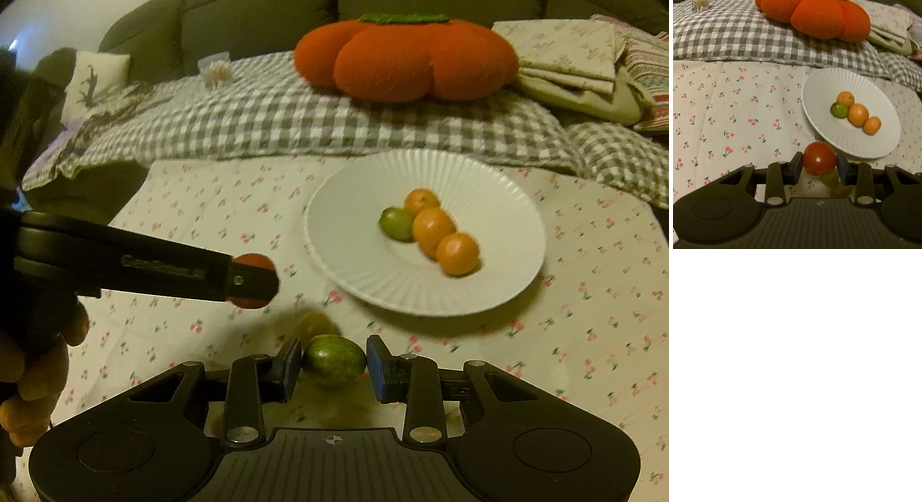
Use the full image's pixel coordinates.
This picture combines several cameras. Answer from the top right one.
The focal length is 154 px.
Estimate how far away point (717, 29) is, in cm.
25.3
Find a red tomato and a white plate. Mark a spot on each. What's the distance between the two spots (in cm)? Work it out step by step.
Red tomato: at (819, 158), depth ≈ 14.0 cm
White plate: at (822, 96), depth ≈ 29.2 cm
Difference in the image plane ≈ 8.1 cm
Depth difference = 29.2 − 14.0 = 15.2 cm
Distance = √(difference in the image plane² + depth difference²) = √(8.1² + 15.2²) = 17.2 cm
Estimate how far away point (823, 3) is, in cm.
29.1
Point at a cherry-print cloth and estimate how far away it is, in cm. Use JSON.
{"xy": [729, 115], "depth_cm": 22.5}
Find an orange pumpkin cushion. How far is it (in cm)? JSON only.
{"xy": [814, 16], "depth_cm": 28.4}
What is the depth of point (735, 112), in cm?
23.2
